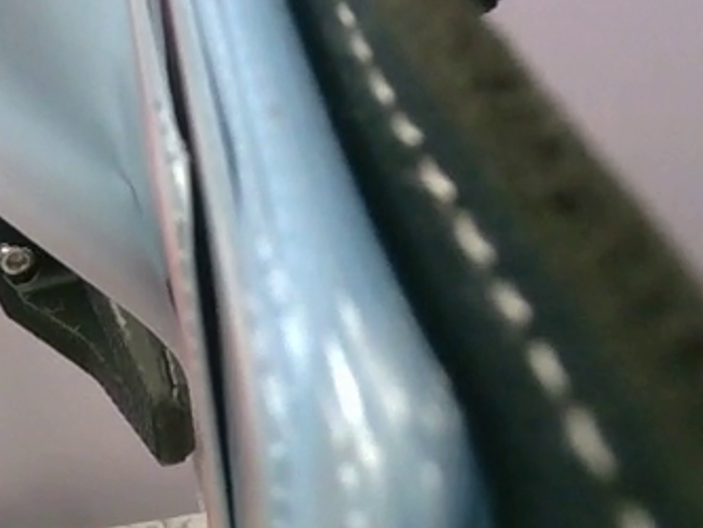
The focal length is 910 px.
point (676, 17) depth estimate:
689 millimeters
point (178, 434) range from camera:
117 millimeters
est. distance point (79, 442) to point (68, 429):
16 millimeters
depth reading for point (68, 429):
736 millimeters
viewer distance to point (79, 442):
744 millimeters
